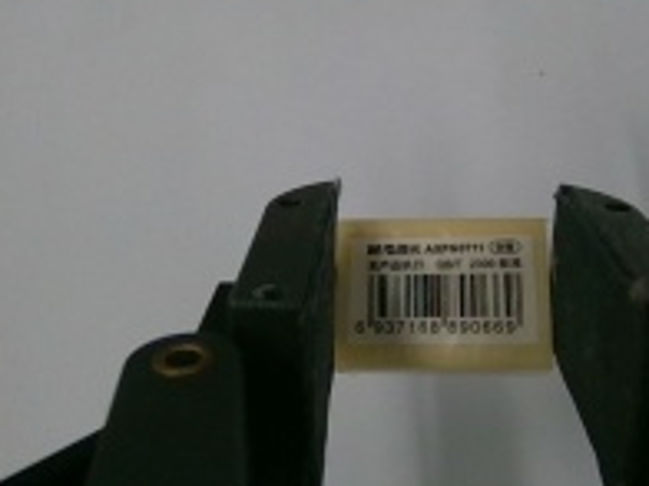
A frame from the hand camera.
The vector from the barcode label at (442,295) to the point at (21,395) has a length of 12.5 cm.
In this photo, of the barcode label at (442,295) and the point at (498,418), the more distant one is the point at (498,418).
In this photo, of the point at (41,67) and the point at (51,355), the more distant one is the point at (41,67).
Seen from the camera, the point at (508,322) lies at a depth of 8.5 cm.
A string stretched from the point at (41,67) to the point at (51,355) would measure 8.2 cm.
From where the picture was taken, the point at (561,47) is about 17.6 cm away.
